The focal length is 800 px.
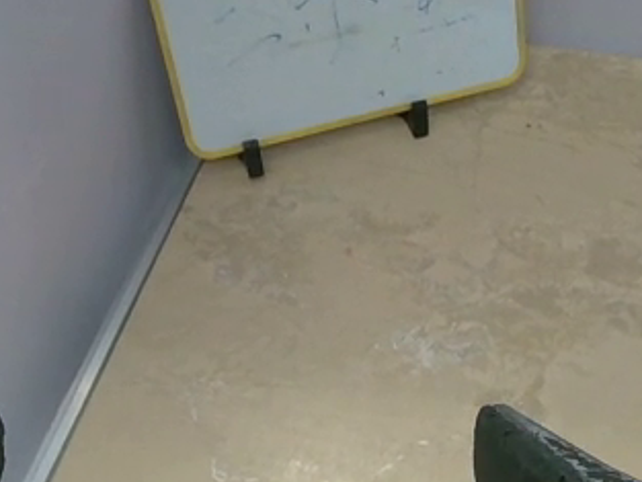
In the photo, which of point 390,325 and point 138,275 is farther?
point 138,275

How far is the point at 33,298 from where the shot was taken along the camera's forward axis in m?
0.55

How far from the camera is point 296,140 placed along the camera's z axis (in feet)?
2.30

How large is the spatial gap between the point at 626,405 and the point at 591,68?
333 millimetres

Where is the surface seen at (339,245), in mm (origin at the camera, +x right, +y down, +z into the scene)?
(14, 4, 632)

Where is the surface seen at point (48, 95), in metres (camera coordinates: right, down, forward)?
(-0.182, -0.097, 0.529)

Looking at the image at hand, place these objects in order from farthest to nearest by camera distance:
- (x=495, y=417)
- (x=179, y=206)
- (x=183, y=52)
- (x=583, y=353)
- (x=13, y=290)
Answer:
(x=179, y=206), (x=183, y=52), (x=583, y=353), (x=13, y=290), (x=495, y=417)

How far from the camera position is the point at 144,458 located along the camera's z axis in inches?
20.91

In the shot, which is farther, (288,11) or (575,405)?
(288,11)

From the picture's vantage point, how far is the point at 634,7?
71.6 cm

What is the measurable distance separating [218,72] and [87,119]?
11.8cm

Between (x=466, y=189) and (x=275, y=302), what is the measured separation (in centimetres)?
18.5

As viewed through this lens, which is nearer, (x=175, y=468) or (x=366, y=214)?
(x=175, y=468)

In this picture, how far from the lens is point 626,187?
0.65 meters

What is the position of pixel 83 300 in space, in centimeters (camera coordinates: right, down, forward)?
(-18.4, 4.6, 60.6)

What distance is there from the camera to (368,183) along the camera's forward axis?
669 mm

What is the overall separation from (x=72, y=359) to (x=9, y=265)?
0.394 feet

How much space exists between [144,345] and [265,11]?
276 millimetres

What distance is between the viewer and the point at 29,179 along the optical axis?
521mm

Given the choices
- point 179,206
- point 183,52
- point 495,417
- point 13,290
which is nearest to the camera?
point 495,417

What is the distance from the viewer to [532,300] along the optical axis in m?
0.59

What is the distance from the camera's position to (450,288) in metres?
0.60

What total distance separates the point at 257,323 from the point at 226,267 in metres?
0.06
